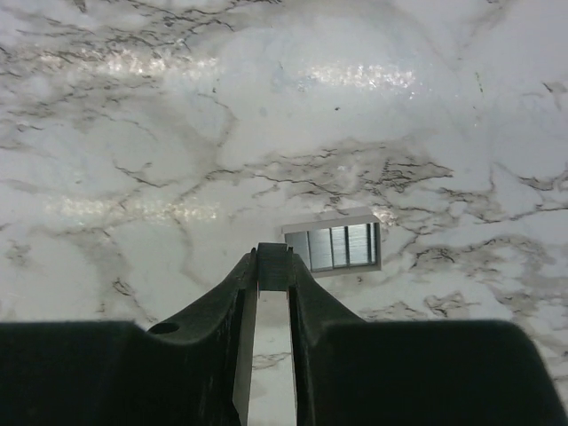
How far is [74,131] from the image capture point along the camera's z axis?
0.596 ft

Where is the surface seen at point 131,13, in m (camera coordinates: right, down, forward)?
(-0.075, -0.097, 0.166)

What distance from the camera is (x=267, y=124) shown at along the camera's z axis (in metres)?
0.18

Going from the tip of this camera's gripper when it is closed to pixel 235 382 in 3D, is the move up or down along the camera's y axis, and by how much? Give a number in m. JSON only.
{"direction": "down", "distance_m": 0.019}

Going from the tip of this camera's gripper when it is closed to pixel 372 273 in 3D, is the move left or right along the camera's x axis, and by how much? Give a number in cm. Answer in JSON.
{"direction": "right", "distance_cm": 5.8}

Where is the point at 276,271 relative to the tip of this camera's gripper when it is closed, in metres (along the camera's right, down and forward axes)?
(0.002, 0.005, 0.006)

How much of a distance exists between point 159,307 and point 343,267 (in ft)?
0.38

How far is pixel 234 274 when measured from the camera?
11.8cm

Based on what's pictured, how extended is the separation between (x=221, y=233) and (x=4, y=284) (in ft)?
0.44

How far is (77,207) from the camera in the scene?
194 millimetres

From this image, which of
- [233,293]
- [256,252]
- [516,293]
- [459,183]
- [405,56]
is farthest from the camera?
[516,293]

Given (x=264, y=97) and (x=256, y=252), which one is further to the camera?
(x=264, y=97)

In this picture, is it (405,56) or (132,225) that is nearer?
(405,56)

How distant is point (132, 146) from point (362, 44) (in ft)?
0.43

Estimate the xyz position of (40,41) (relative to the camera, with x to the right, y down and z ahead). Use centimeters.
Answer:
(-12.0, -8.5, 16.9)

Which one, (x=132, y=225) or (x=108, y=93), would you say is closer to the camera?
(x=108, y=93)

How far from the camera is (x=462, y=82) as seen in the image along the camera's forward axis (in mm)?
180

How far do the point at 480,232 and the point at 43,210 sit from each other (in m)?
0.25

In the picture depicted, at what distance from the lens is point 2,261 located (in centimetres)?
20.2

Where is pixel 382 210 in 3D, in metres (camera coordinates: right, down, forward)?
(0.055, -0.002, 0.200)

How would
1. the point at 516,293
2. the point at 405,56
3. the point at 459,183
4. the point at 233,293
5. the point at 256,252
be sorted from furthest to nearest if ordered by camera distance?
the point at 516,293
the point at 459,183
the point at 405,56
the point at 256,252
the point at 233,293

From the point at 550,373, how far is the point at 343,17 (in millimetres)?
267

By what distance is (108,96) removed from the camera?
177 mm

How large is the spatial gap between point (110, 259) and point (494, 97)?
0.764 feet

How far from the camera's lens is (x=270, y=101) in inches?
7.10

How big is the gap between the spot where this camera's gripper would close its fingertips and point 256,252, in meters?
0.009

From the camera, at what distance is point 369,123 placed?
185 mm
